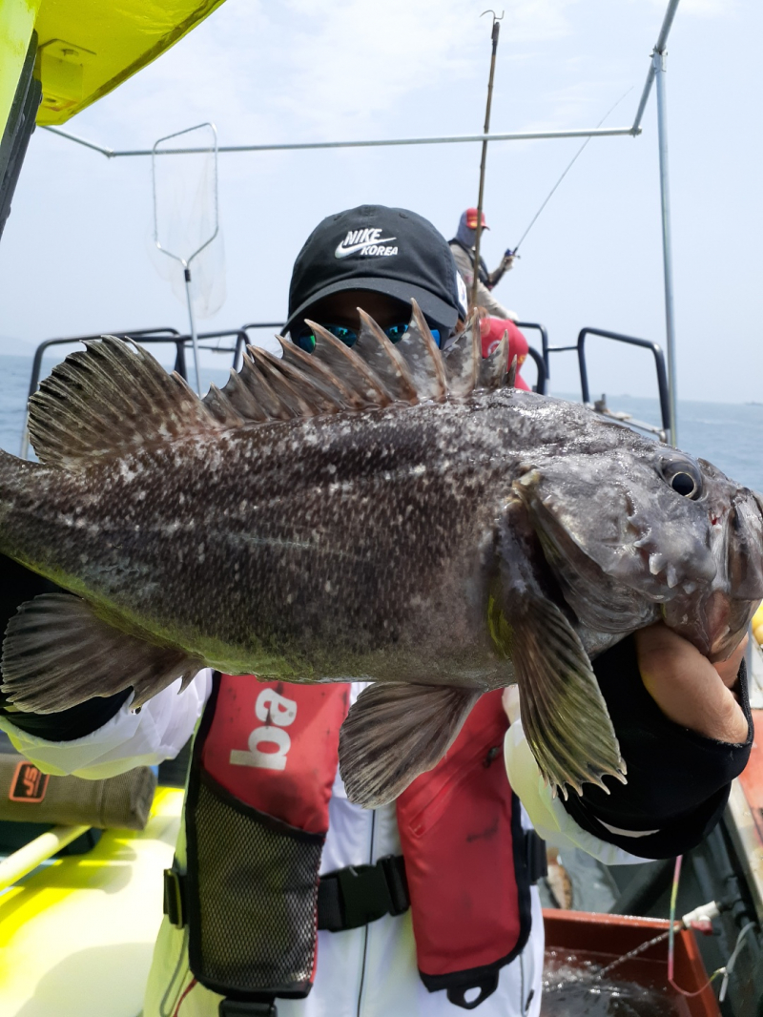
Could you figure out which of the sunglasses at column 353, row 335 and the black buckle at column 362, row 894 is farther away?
That's the sunglasses.

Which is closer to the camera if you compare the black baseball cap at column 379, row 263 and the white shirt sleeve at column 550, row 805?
the white shirt sleeve

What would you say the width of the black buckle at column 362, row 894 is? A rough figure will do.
Somewhere near 54 mm.

